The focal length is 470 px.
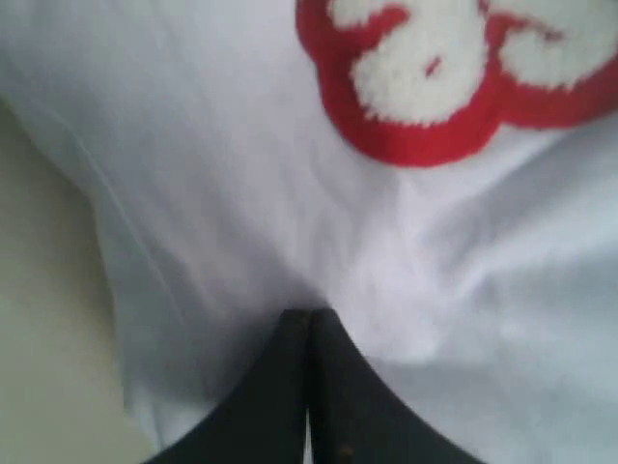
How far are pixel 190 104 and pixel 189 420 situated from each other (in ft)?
0.286

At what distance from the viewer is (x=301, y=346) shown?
0.096 m

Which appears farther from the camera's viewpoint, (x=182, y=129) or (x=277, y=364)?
(x=182, y=129)

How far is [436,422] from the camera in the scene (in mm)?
134

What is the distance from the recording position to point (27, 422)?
155mm

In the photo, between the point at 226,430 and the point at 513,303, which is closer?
the point at 226,430

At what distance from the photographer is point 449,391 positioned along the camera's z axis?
0.133 meters

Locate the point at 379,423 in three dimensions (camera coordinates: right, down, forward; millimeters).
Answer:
(10, 31, 71)

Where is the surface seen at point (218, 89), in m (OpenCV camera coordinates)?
(-0.022, -0.030, 0.116)

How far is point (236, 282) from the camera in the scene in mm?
125

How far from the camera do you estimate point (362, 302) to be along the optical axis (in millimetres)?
126

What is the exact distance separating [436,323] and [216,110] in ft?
0.264

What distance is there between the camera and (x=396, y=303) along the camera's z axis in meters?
0.127

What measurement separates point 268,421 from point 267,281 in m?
0.056

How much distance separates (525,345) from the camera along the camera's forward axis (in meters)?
0.130

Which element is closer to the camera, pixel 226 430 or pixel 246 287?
pixel 226 430

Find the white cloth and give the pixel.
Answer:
(242, 193)

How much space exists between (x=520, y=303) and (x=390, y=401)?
0.222 ft
